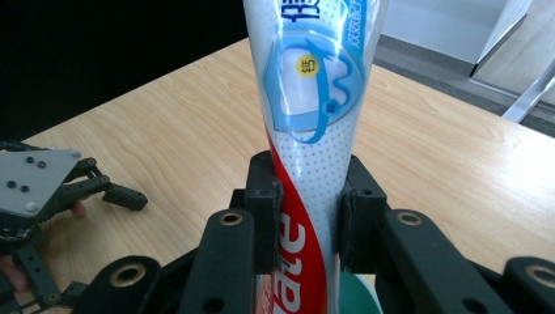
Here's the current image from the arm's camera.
[request] Which is the closer of the two, point (111, 144) or point (384, 278)?
[reply] Point (384, 278)
[request] If you measured straight from point (333, 275) to point (384, 278) with a ruler, what would you get?
[reply] 1.8cm
[request] Please give distance of point (279, 18) from point (522, 88).
[reply] 175.9cm
[request] Tell me the distance from the camera to point (333, 275).
[reply] 8.4cm
